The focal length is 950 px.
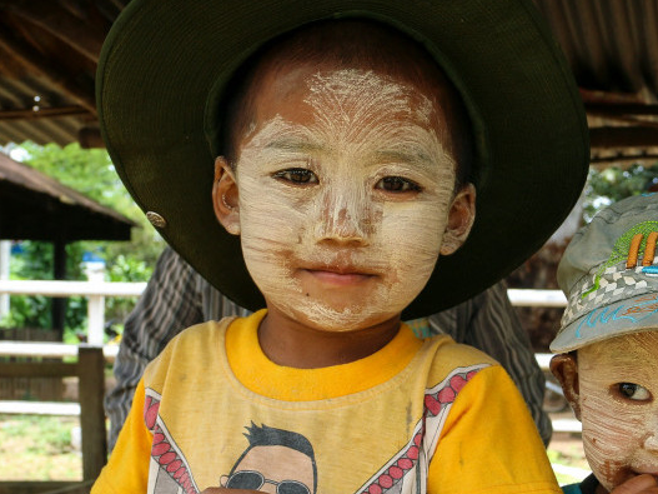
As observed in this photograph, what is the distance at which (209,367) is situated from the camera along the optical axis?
4.94ft

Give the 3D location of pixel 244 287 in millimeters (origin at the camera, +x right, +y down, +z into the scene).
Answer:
(-159, 75, 1794)

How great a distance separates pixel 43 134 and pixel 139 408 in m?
4.26

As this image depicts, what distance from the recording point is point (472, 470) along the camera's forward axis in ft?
4.31

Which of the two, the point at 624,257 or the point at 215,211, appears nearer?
the point at 624,257

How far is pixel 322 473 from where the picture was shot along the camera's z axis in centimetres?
135

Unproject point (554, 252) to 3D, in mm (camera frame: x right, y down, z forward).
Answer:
(2856, 63, 11841)

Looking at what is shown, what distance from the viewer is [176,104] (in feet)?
5.15

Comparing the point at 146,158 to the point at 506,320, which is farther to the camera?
the point at 506,320

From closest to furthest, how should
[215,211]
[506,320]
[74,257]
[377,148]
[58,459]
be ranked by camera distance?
[377,148] → [215,211] → [506,320] → [58,459] → [74,257]

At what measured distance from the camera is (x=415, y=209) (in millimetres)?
1321

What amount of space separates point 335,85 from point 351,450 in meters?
0.52

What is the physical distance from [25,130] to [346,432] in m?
4.59

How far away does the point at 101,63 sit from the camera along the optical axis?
5.05ft

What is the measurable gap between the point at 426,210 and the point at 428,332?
2.54 feet

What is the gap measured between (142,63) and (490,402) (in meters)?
0.76

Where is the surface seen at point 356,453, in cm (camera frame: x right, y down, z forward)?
(4, 29, 135)

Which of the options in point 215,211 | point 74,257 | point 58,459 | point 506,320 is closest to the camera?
point 215,211

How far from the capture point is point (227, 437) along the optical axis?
1406mm

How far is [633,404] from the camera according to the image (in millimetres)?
1275

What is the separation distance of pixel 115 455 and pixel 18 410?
7986 mm

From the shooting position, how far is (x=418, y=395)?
138 centimetres

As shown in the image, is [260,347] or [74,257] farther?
[74,257]
